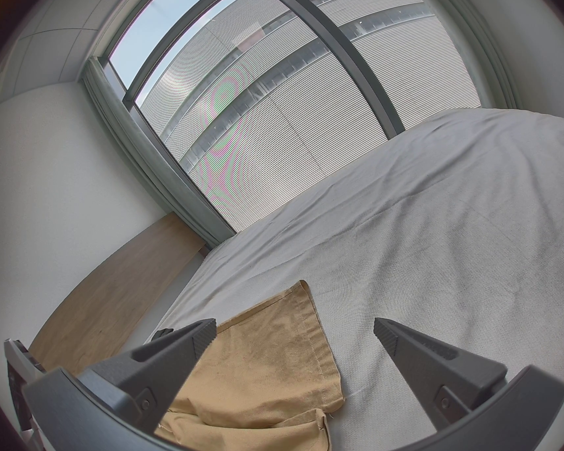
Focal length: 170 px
- distance camera to the spot at 180,265: 111.1 cm
- the spot at 305,120 depth from viewpoint: 96.6 cm
- the spot at 361,183 depth estimate: 54.7 cm
- sensor-to-spot at 255,357 distance: 23.8 cm
- sensor-to-spot at 204,112 distance: 105.2 cm
- the spot at 218,136 depth (from camera): 111.0 cm
- lens-to-spot at 180,299 distance: 82.4 cm
